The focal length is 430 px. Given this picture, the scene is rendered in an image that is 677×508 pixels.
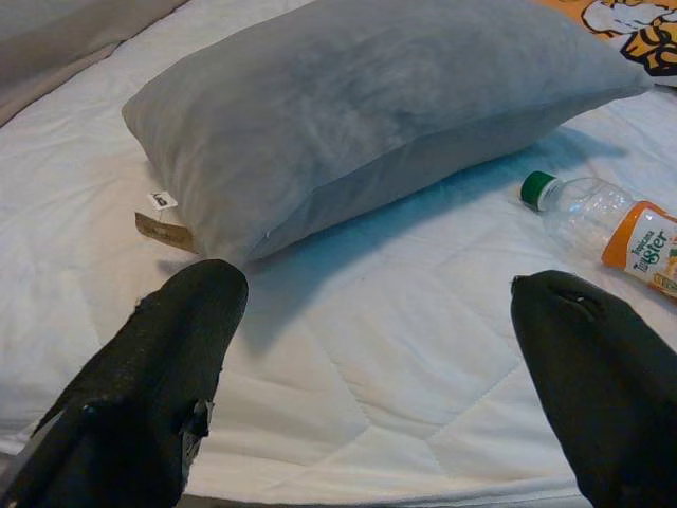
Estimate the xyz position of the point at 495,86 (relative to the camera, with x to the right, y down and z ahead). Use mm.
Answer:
(116, -127, 324)

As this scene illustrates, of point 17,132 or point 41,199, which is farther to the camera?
point 17,132

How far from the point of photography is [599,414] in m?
0.070

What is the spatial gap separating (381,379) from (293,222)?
0.122 metres

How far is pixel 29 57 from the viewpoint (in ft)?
2.022

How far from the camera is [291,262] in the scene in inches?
14.08

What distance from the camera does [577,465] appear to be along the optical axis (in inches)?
2.99

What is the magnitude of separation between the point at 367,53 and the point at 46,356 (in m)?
0.322

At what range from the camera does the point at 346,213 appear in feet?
1.078

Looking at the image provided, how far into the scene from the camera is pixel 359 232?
1.241 ft

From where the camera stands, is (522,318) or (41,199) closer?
(522,318)

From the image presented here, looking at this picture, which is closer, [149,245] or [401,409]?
[401,409]

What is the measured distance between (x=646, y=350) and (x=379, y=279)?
27.9 cm

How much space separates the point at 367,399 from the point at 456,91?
22.6 cm

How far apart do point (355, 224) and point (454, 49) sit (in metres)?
0.158

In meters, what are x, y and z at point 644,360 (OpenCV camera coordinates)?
(0.045, 0.016, 0.064)

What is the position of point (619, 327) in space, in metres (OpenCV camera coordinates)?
(0.045, 0.012, 0.071)

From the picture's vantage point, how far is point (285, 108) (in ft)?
0.877

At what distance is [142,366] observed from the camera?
61 mm

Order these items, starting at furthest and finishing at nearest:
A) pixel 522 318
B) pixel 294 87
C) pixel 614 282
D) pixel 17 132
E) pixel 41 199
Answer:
pixel 17 132, pixel 41 199, pixel 614 282, pixel 294 87, pixel 522 318

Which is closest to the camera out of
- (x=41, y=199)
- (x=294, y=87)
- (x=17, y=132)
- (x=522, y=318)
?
(x=522, y=318)

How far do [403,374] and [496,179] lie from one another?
0.225 metres

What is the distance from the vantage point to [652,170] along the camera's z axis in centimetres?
42.6
